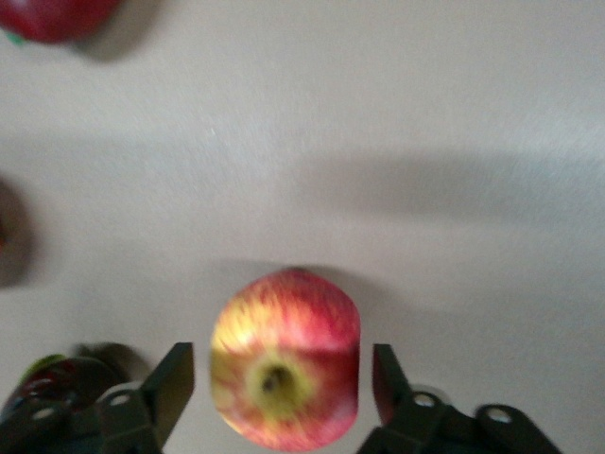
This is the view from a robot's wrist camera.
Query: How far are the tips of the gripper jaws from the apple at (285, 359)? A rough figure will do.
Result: around 3 cm
